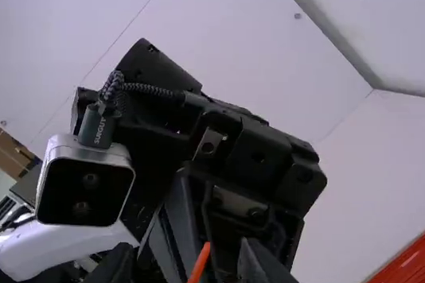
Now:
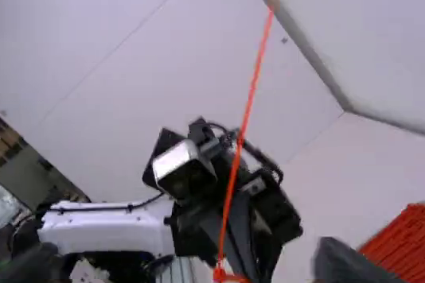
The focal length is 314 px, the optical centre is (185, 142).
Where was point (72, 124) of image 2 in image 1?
hidden
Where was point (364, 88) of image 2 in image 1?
[396, 60]
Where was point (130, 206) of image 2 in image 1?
moved
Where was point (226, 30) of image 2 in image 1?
[231, 12]
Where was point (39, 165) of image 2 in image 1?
hidden
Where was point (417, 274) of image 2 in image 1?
out of view
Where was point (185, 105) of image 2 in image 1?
hidden
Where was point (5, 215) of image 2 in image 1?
hidden
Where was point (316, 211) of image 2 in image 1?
[350, 205]
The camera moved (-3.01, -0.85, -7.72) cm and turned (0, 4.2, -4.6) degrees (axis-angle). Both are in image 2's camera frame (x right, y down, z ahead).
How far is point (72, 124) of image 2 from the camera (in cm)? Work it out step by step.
Same point in image 1: hidden, so can't triangulate
Depth ≈ 89.2 cm
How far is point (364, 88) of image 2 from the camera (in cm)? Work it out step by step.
Same point in image 1: (396, 60)
Lens distortion: small
Corrected for the turn = (396, 60) rotated by (0, -4.2, 4.6) degrees = (370, 79)
Parallax in y = 79 − 88 = -9 px, too small to triangulate
Depth ≈ 81.5 cm
